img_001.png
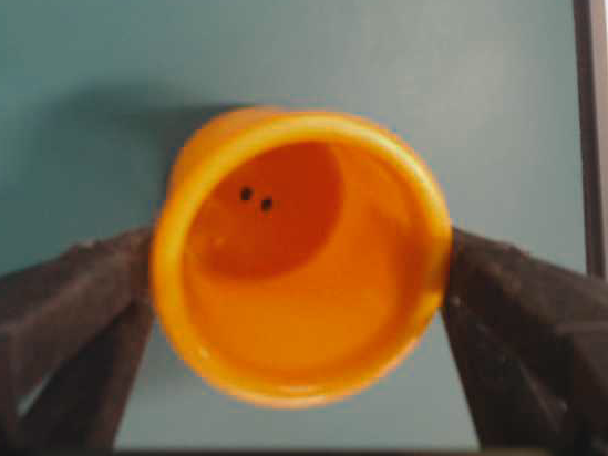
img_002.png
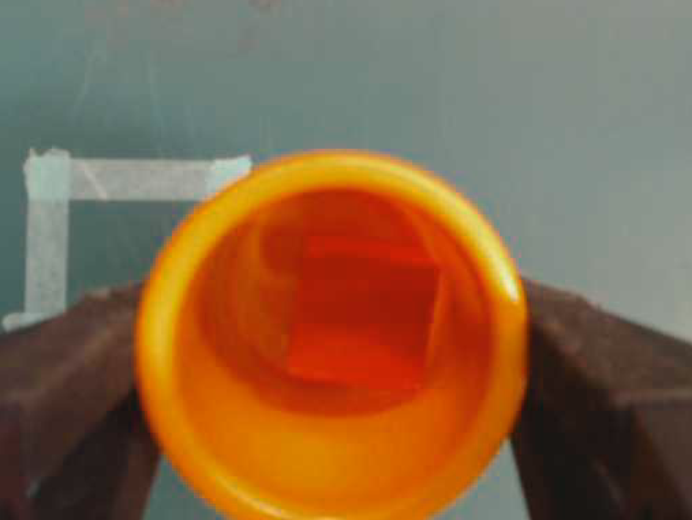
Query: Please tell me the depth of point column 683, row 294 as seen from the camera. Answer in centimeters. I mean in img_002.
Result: Somewhere near 25.7 centimetres.
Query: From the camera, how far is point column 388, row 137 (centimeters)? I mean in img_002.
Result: The depth is 25.4 centimetres.
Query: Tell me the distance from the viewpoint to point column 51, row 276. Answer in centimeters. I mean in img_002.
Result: Point column 51, row 276 sits about 25.3 centimetres away.
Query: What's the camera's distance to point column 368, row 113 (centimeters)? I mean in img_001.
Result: 20.5 centimetres, roughly.
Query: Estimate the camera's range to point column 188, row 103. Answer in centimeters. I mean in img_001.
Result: 19.1 centimetres.
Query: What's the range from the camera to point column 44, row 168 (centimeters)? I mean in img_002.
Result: 25.2 centimetres.
